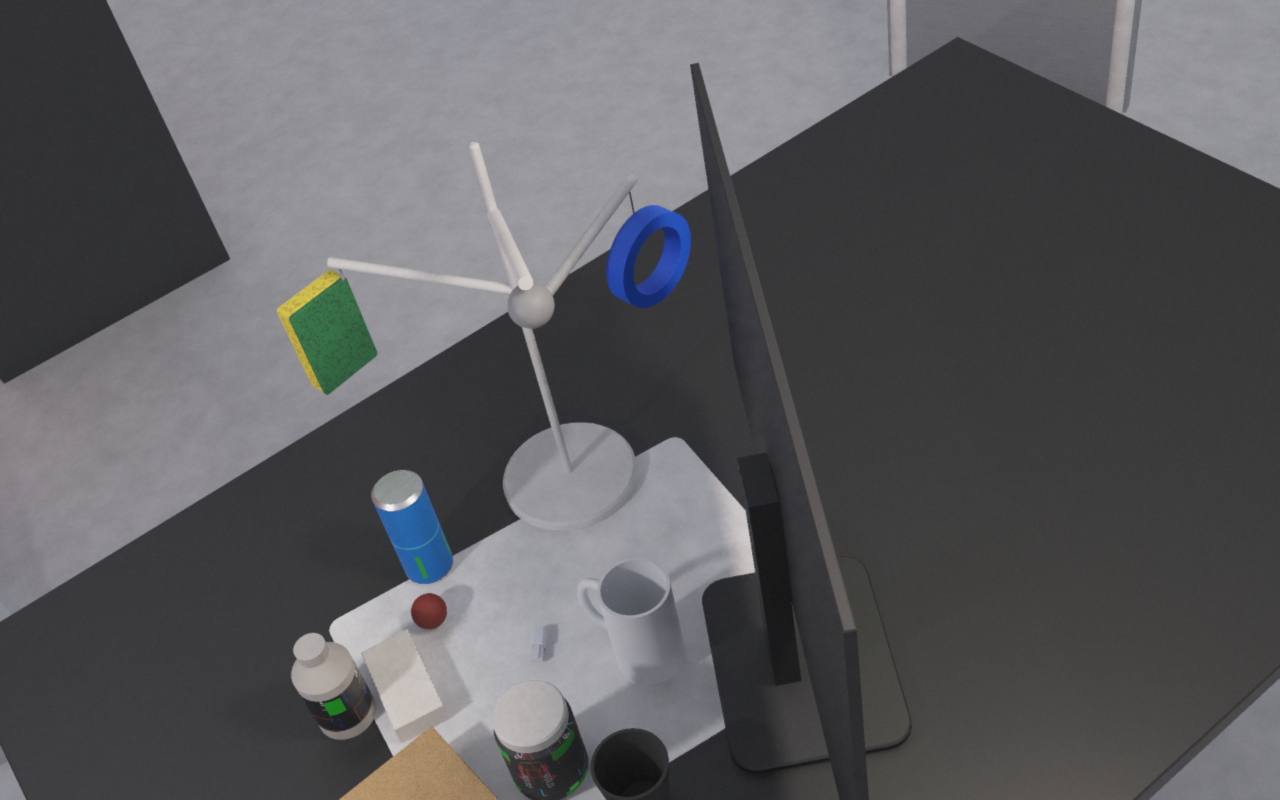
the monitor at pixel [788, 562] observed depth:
1.18 m.
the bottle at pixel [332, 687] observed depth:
1.30 m.
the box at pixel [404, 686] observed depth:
1.36 m.
